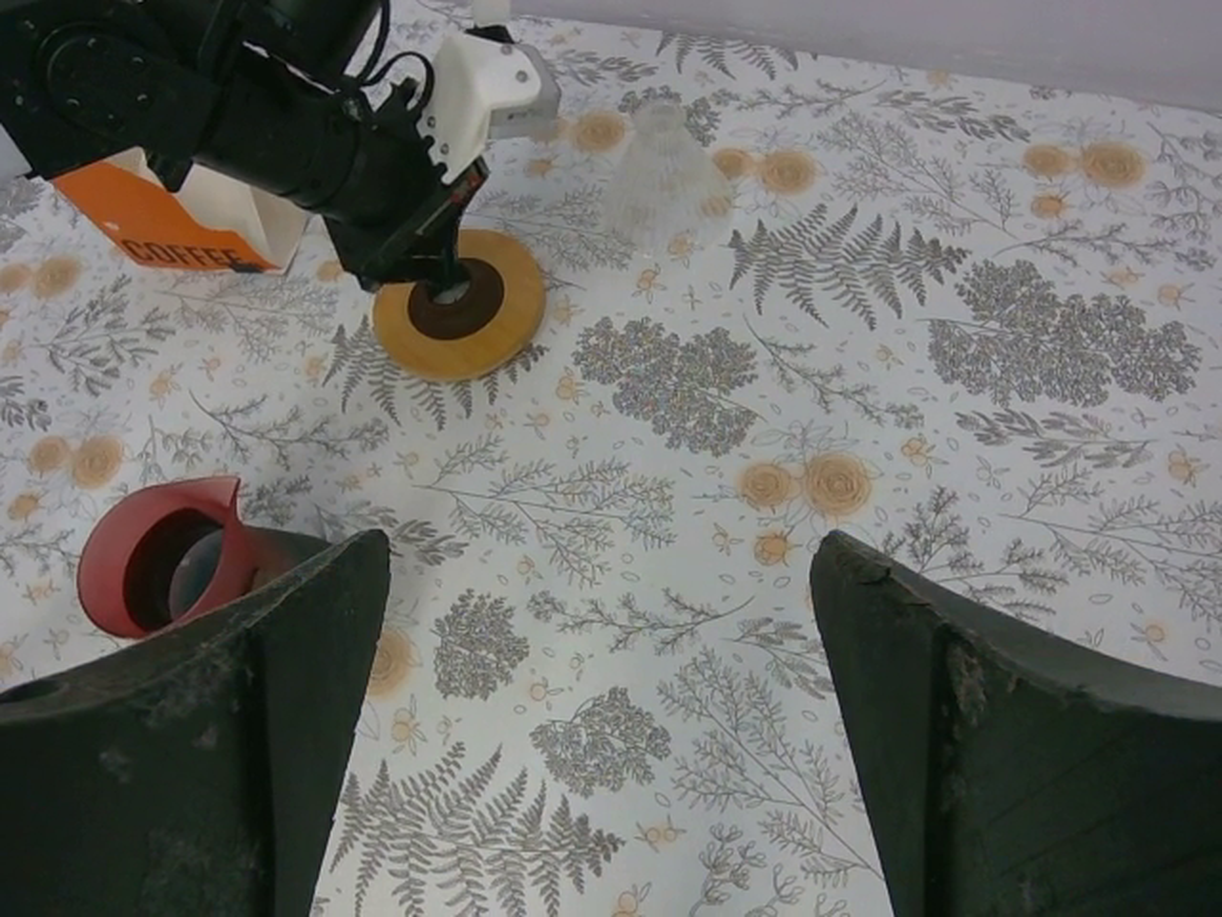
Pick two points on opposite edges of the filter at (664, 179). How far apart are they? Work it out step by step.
Actual span ~ 8.8 cm
Edge pixels: (621, 163), (731, 205)
Span in the image = sqrt((731 - 621)**2 + (205 - 163)**2) = 118 px
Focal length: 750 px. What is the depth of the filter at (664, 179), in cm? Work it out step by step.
Distance from the camera = focal length * actual span / span in the image = 750 * 8.8 / 118 = 55.9 cm
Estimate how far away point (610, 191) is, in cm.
54.7
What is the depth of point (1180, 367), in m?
0.44
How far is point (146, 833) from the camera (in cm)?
7.1
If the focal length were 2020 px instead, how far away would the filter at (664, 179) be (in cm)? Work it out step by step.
Distance from the camera = focal length * actual span / span in the image = 2020 * 8.8 / 118 = 150.6 cm
